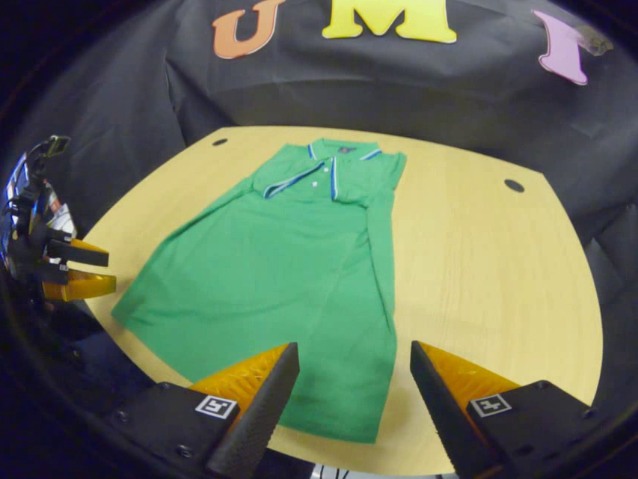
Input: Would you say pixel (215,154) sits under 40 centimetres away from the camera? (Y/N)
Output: N
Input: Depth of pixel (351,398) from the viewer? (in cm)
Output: 18.1 centimetres
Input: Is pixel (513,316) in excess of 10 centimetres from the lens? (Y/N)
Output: Y
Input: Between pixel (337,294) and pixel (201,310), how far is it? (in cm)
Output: 17.6 centimetres
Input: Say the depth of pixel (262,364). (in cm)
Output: 11.6 centimetres
